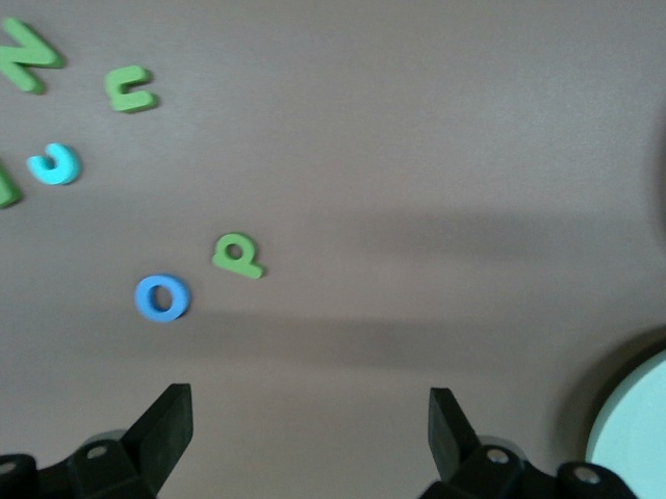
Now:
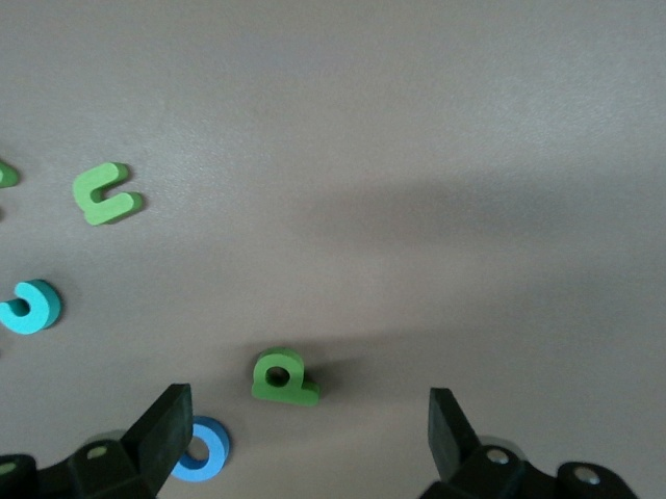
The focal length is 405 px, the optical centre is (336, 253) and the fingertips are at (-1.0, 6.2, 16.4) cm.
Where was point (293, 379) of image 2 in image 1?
[245, 257]
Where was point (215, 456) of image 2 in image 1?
[177, 304]
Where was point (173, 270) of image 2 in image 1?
[170, 158]
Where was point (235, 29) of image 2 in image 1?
out of view
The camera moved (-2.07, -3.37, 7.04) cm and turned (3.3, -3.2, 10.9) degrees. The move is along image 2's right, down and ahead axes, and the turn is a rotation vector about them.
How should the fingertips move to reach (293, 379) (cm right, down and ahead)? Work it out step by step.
In image 1: (245, 257)
Lens distortion: small
With the camera's turn undone = (245, 257) rotated by (-3.3, 3.2, -10.9) degrees = (273, 295)
Shift in y = 295 - 379 = -84 px
Pixels from centre = 295 - 253 = 42 px
Depth = (focal length * move down - pixels from centre * move ahead) / shift = (405 * (-3.37) - 42 * 7.04) / (-84) = (-1364.85 - 295.68) / (-84) = -1660.53 / (-84) = 19.8 cm
Right of the camera = (x - centre x) * depth / focal length = (293 - 336) * 19.8 / 405 = -2.1 cm
Down from the camera = (y - centre y) * depth / focal length = (379 - 253) * 19.8 / 405 = 6.2 cm
Offset = (right, down, depth) - fingertips = (-2.1, 6.2, 19.8) - (-1.0, 6.2, 16.4) = (-1.1, 0.0, 3.4) cm
Is that point where the fingertips would close? no
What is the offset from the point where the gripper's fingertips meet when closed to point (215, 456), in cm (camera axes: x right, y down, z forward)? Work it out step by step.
In image 1: (177, 304)
Lens distortion: small
With the camera's turn undone = (177, 304) rotated by (-3.3, 3.2, -10.9) degrees = (215, 353)
Shift in y = 353 - 456 = -103 px
Pixels from centre = 353 - 253 = 100 px
Depth = (focal length * move down - pixels from centre * move ahead) / shift = (405 * (-3.37) - 100 * 7.04) / (-103) = (-1364.85 - 704) / (-103) = -2068.85 / (-103) = 20.1 cm
Right of the camera = (x - centre x) * depth / focal length = (215 - 336) * 20.1 / 405 = -6.0 cm
Down from the camera = (y - centre y) * depth / focal length = (456 - 253) * 20.1 / 405 = 10.1 cm
Offset = (right, down, depth) - fingertips = (-6.0, 10.1, 20.1) - (-1.0, 6.2, 16.4) = (-5.0, 3.9, 3.7) cm
Is that point where the fingertips would close? no
